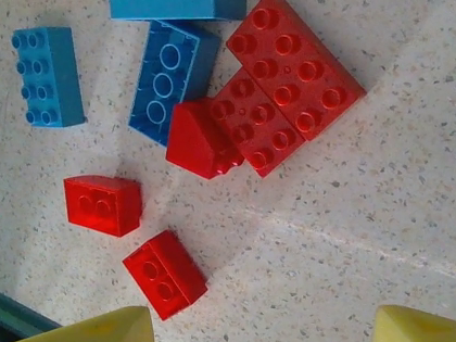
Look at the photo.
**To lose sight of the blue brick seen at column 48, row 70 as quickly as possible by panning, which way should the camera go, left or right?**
right

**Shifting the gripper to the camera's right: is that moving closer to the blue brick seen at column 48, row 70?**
no

